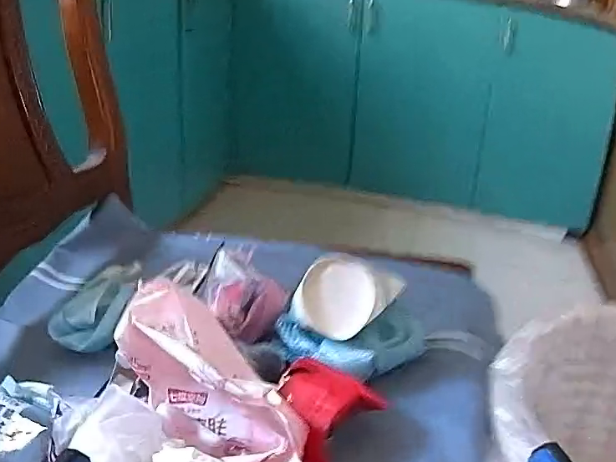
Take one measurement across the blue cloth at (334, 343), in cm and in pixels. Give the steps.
Actual size: about 10.5 cm
Edge pixels: (285, 347), (425, 337)
Size in the image = sqrt((425 - 285)^2 + (347 - 337)^2) = 140 px
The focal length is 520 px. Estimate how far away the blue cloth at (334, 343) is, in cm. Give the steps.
Distance = focal length * actual size / size in the image = 520 * 10.5 / 140 = 39.0 cm
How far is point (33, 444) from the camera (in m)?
0.242
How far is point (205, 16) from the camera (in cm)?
129.1
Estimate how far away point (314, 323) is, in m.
0.338
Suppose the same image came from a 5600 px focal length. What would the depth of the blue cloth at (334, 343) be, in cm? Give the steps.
Distance = focal length * actual size / size in the image = 5600 * 10.5 / 140 = 420.0 cm
